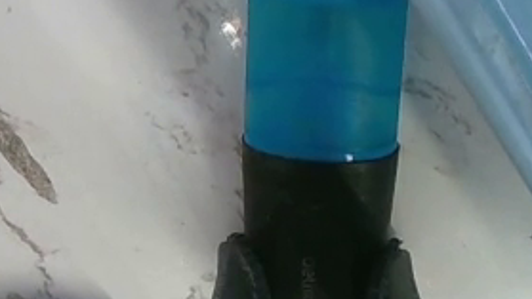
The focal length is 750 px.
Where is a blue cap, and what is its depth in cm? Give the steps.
Position in the image: (328, 10)
Edge pixels: (248, 52), (402, 58)
Size in pixels = √((402 - 248)² + (58 - 52)²) = 154 px
Actual size ≈ 2.5 cm
Distance from the camera = focal length · actual size / size in pixels = 750 · 2.5 / 154 = 12.2 cm
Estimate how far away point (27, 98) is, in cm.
14.0
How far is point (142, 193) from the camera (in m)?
0.148
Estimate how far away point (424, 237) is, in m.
0.150
